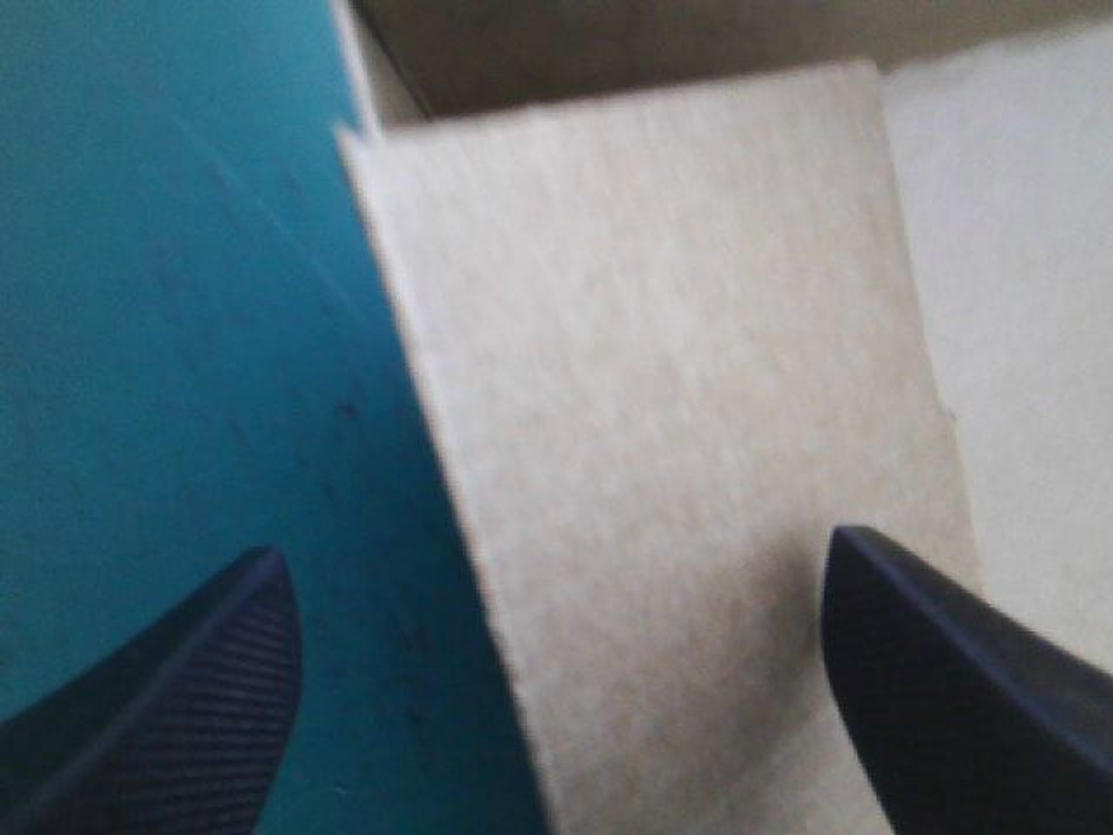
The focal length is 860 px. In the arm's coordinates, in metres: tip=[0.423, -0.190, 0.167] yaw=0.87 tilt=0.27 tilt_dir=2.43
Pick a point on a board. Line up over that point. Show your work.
Board: at (679, 437)
Going straight down, the gripper lands at: (561, 600)
Offset right in the image ≈ 0.016 m
Offset up in the image ≈ 0.024 m
Image right, in the arm's axes = (cos(yaw), sin(yaw)) = (cos(0.87), sin(0.87)) = (0.645, 0.764)
Image up, in the arm's axes = (-sin(yaw), cos(yaw)) = (-0.764, 0.645)
Move = offset right × image right + offset up × image up = 0.016 × (0.645, 0.764) + 0.024 × (-0.764, 0.645) = (-0.008, 0.028) m
Goal = tip + move = (0.423, -0.190) + (-0.008, 0.028) = (0.415, -0.162) m
Distance to move = √((-0.008)² + 0.028²) = 0.029 m
Already lined up (within 0.02 m)? 0.029 ≥ 0.02, so no
